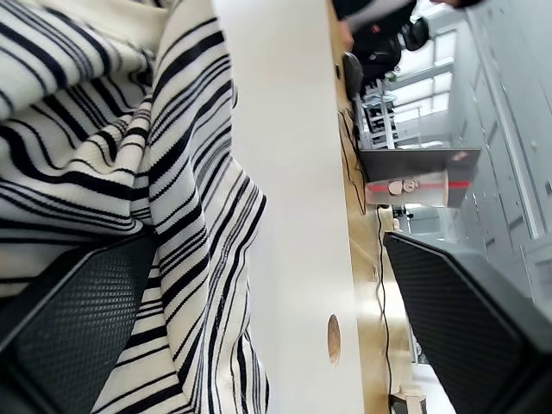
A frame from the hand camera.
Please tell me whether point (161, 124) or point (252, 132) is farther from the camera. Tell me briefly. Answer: For point (161, 124) versus point (252, 132), the deeper object is point (252, 132).
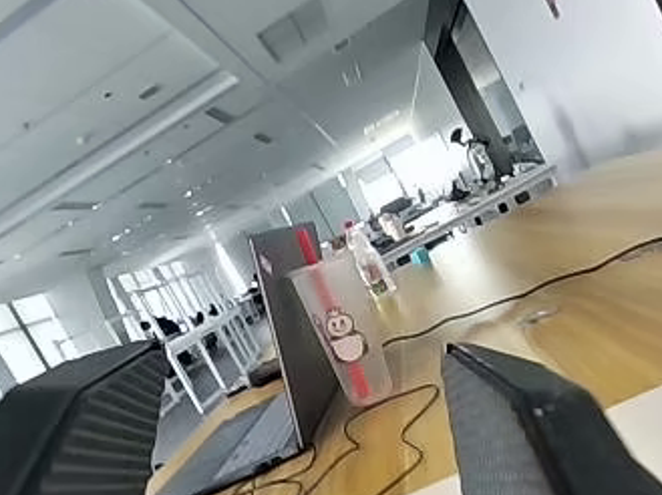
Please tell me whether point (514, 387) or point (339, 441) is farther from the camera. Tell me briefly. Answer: For point (514, 387) versus point (339, 441), the deeper object is point (339, 441).
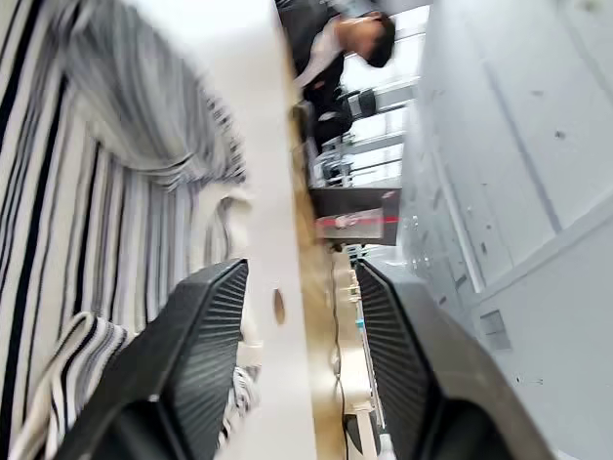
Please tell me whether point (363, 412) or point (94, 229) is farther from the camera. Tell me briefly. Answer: For point (363, 412) versus point (94, 229), the deeper object is point (363, 412).
